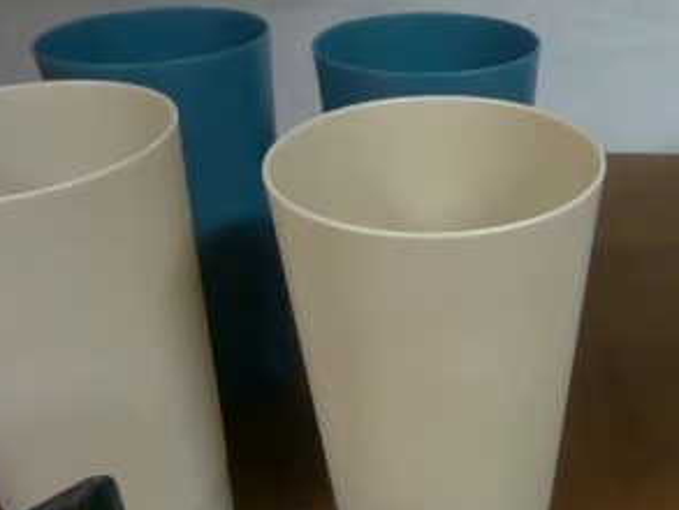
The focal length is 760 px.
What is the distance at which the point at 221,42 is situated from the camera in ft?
1.150

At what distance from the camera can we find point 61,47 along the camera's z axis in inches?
12.98

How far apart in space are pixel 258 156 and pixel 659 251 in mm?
276

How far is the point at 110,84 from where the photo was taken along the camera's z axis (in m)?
0.269

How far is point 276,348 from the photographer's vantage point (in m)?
0.379

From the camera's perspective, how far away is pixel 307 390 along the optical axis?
1.261 feet

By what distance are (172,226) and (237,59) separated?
96mm

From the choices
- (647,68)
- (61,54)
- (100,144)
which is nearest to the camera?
(100,144)

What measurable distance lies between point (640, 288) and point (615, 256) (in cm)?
3.9

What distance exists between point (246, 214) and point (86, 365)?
117 millimetres

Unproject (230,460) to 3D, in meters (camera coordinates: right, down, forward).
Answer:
(-0.046, 0.091, 0.350)

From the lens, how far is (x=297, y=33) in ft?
1.997

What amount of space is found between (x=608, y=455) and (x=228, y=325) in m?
0.181

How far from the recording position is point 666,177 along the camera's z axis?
553mm

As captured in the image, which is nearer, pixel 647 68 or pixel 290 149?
pixel 290 149

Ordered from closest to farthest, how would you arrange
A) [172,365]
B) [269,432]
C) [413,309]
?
[413,309]
[172,365]
[269,432]

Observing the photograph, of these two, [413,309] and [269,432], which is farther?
[269,432]

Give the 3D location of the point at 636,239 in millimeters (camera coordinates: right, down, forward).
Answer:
(197, -10, 475)

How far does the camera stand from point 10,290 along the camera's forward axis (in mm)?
213

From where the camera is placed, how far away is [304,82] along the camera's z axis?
24.73 inches

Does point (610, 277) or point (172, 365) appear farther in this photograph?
point (610, 277)

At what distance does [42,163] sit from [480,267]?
176 millimetres

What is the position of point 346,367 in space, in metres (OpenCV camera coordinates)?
(0.003, 0.029, 0.199)
